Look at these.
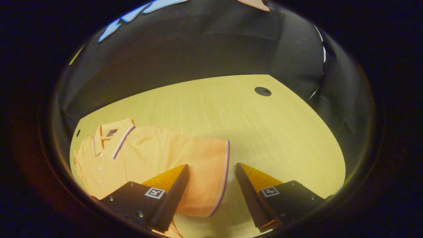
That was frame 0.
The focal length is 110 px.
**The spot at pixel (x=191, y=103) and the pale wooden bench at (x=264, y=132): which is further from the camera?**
the spot at pixel (x=191, y=103)

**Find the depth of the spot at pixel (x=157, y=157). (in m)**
around 0.155 m

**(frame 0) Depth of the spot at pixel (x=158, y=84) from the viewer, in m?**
around 0.324 m

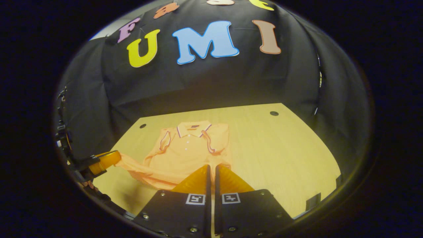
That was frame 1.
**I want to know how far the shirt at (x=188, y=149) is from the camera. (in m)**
around 0.407 m

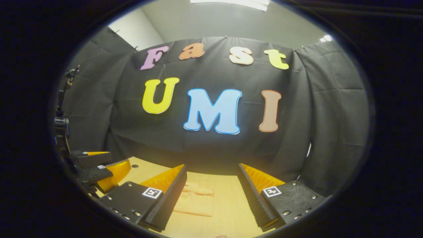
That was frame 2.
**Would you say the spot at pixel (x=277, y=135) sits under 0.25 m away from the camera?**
no

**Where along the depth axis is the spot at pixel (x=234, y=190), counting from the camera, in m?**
around 0.484 m

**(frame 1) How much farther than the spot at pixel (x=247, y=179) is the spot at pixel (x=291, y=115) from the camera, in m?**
around 0.233 m

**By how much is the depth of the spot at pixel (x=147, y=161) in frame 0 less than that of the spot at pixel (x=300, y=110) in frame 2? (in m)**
0.426 m

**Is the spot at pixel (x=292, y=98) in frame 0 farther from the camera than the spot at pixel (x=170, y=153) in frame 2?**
no

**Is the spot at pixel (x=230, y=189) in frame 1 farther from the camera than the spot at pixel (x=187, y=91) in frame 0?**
no

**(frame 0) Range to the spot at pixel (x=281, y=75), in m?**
around 0.338 m

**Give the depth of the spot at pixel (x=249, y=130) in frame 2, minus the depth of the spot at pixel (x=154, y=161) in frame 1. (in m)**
0.281 m

